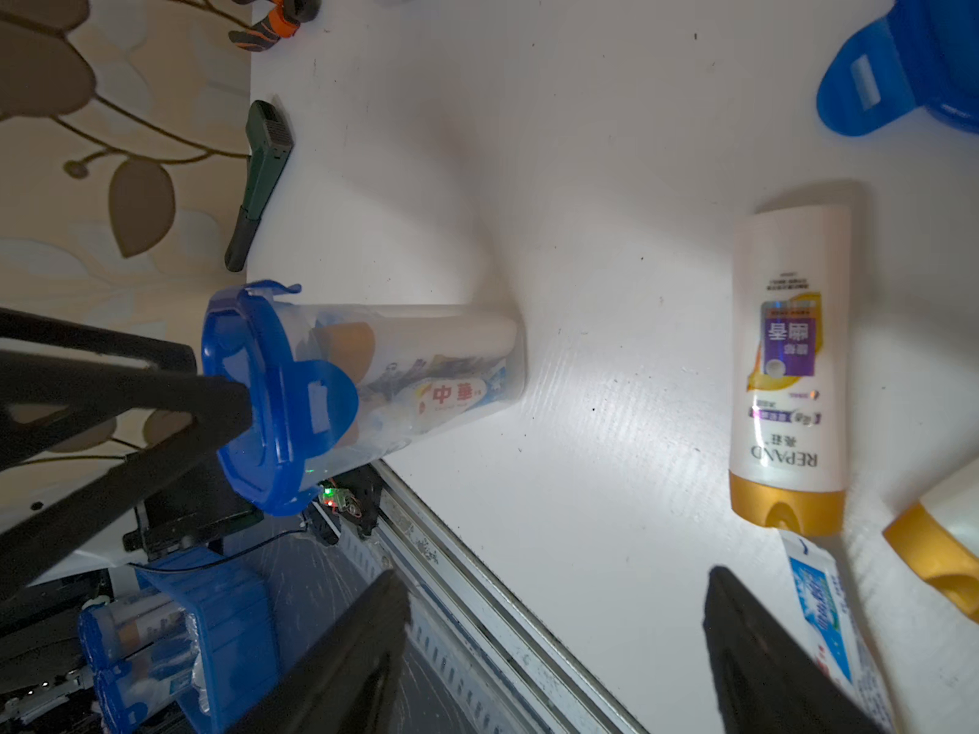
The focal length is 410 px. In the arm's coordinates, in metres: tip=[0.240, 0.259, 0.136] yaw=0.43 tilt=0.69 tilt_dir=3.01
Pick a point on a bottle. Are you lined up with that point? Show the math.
Bottle: at (789, 462)
Going straight down, the gripper lands at: (703, 443)
Offset right in the picture ≈ 0.038 m
Offset up in the picture ≈ 0.007 m (as if seen from straight overhead; perspective puts the point's pixel below the landing spot)
Picture right, in the arm's axes = (cos(yaw), sin(yaw)) = (cos(0.43), sin(0.43)) = (0.909, 0.417)
Picture up, in the arm's axes = (-sin(yaw), cos(yaw)) = (-0.417, 0.909)
Move = offset right × picture right + offset up × picture up = 0.038 × (0.909, 0.417) + 0.007 × (-0.417, 0.909) = (0.032, 0.022) m
New position = tip + move = (0.240, 0.259) + (0.032, 0.022) = (0.272, 0.281) m
Length of the move = √(0.032² + 0.022²) = 0.039 m
Lined up (within 0.02 m)? 0.039 ≥ 0.02, so no
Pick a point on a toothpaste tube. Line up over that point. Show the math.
Toothpaste tube: at (834, 646)
Going straight down, the gripper lands at: (703, 443)
Offset right in the picture ≈ 0.058 m
Offset up in the picture ≈ -0.064 m
Picture right, in the arm's axes = (cos(yaw), sin(yaw)) = (cos(0.43), sin(0.43)) = (0.909, 0.417)
Picture up, in the arm's axes = (-sin(yaw), cos(yaw)) = (-0.417, 0.909)
Move = offset right × picture right + offset up × picture up = 0.058 × (0.909, 0.417) + (-0.064) × (-0.417, 0.909) = (0.079, -0.034) m
New position = tip + move = (0.240, 0.259) + (0.079, -0.034) = (0.319, 0.225) m
Length of the move = √(0.079² + (-0.034)²) = 0.086 m
Already lined up (within 0.02 m)? 0.086 ≥ 0.02, so no
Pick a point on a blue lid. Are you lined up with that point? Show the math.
Blue lid: at (246, 353)
Going straight down, the gripper lands at: (703, 443)
Offset right in the picture ≈ -0.125 m
Offset up in the picture ≈ 0.045 m
Picture right, in the arm's axes = (cos(yaw), sin(yaw)) = (cos(0.43), sin(0.43)) = (0.909, 0.417)
Picture up, in the arm's axes = (-sin(yaw), cos(yaw)) = (-0.417, 0.909)
Move = offset right × picture right + offset up × picture up = -0.125 × (0.909, 0.417) + 0.045 × (-0.417, 0.909) = (-0.132, -0.011) m
New position = tip + move = (0.240, 0.259) + (-0.132, -0.011) = (0.108, 0.248) m
Length of the move = √((-0.132)² + (-0.011)²) = 0.132 m
Lined up (within 0.02 m)? 0.132 ≥ 0.02, so no
